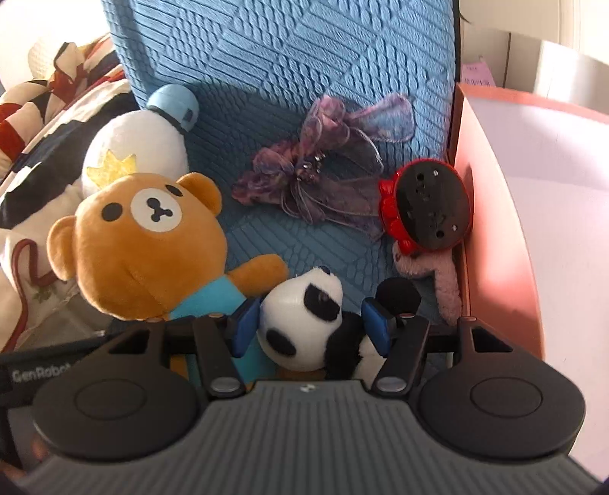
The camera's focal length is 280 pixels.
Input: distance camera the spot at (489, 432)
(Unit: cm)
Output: 3.5 cm.
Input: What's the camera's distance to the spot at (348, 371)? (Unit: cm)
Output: 12.0 cm.
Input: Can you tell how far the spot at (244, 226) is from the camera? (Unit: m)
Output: 0.320 m.
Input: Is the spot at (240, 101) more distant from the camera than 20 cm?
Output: Yes.
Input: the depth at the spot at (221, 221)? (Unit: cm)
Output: 33.2 cm.
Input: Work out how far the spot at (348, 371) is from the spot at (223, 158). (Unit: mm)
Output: 302 mm.
